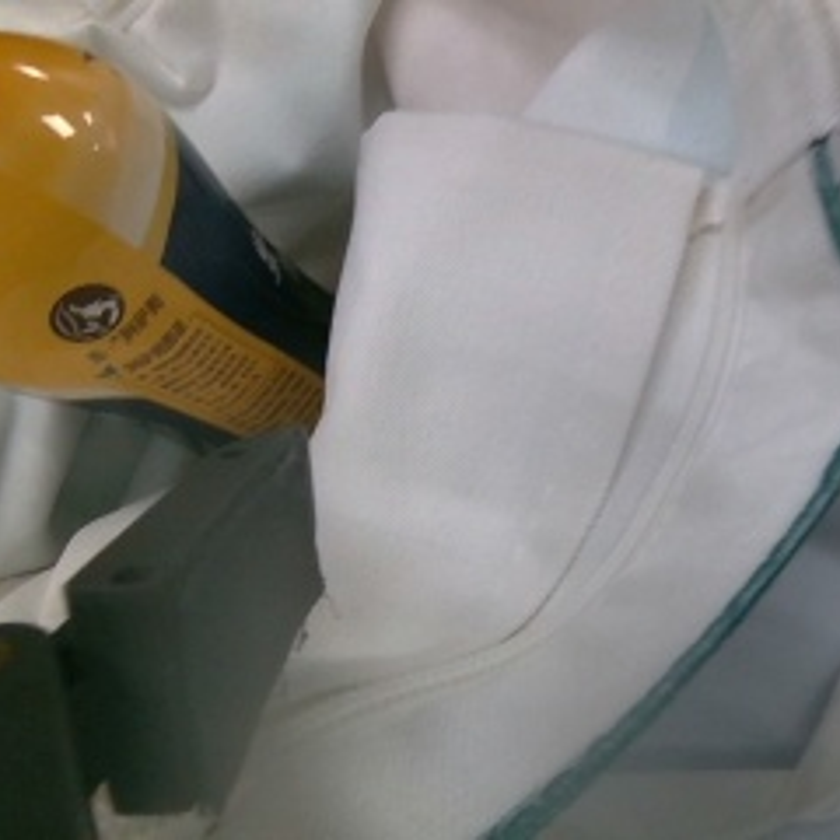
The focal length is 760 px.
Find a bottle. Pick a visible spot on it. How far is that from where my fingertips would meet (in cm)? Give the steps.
Where the fingertips would meet: at (598, 463), depth ≈ 11.2 cm
Bottle: at (26, 264), depth ≈ 11.4 cm
Forward = object depth − fingertip depth = 11.4 − 11.2 = 0.2 cm
Right of the fingertips ≈ -8.6 cm
Down from the fingertips ≈ -3.0 cm
Distance = √(forward² + right² + down²) = √(0.2² + (-8.6)² + (-3.0)²) = 9.1 cm
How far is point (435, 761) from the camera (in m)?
0.107
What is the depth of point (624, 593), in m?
0.117
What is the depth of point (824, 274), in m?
0.132
